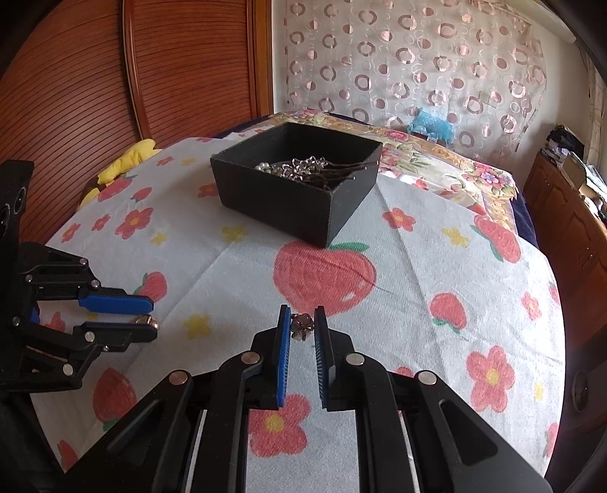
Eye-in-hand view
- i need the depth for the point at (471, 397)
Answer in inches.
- about 4.2 in
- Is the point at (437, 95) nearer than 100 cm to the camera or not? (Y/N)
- N
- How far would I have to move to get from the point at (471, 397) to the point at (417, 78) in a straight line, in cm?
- about 207.0 cm
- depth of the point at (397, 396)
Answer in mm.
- about 66 mm
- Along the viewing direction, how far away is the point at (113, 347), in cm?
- about 10.2 cm
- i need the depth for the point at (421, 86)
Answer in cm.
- about 131.7 cm
